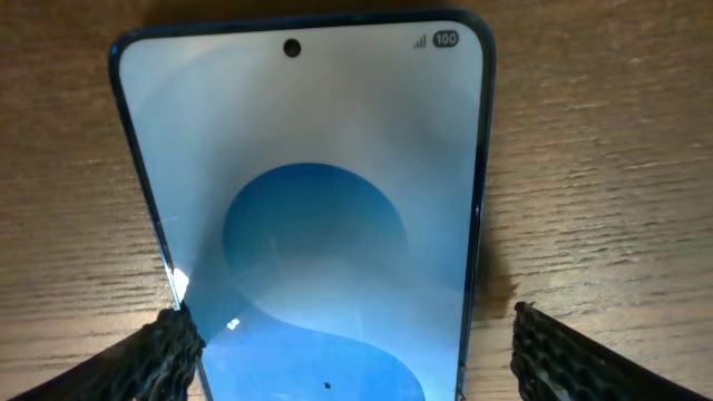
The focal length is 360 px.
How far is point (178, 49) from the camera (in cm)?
7.0
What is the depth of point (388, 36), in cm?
6.8
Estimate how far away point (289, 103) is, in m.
0.07
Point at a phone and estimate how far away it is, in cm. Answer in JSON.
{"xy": [305, 121], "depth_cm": 7.5}
